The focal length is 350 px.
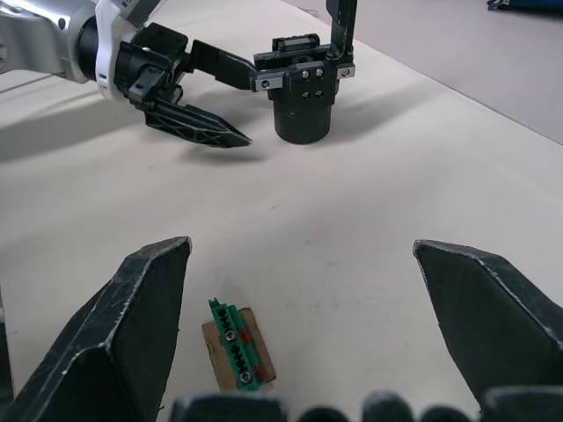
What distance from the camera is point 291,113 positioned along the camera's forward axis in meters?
0.26

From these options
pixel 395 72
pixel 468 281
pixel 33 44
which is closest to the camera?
pixel 468 281

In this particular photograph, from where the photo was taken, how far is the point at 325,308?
185 mm

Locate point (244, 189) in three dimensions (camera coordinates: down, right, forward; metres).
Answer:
(-0.012, -0.026, 0.246)

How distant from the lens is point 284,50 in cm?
25.3

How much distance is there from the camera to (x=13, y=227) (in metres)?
0.23

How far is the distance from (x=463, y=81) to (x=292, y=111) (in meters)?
0.20

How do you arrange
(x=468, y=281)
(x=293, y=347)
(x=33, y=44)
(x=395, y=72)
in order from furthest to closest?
(x=395, y=72) → (x=33, y=44) → (x=293, y=347) → (x=468, y=281)

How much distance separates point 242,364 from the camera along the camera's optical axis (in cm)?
16.2

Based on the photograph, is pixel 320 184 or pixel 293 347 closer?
pixel 293 347

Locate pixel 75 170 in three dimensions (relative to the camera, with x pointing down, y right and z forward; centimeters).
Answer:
(-2.9, -16.1, 26.8)

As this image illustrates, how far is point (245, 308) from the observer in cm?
18.6

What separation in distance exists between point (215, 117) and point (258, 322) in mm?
151

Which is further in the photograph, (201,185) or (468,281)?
(201,185)

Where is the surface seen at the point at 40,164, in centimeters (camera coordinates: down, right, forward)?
(-3.4, -19.3, 27.5)

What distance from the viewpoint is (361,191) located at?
242mm

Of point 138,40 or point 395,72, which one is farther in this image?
point 395,72

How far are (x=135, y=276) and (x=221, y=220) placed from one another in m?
0.16

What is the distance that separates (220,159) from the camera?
0.884 ft

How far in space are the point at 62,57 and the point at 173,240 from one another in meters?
0.23

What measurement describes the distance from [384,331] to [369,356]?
0.62 inches

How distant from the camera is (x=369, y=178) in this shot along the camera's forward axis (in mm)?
250

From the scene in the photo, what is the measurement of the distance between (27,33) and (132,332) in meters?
0.27
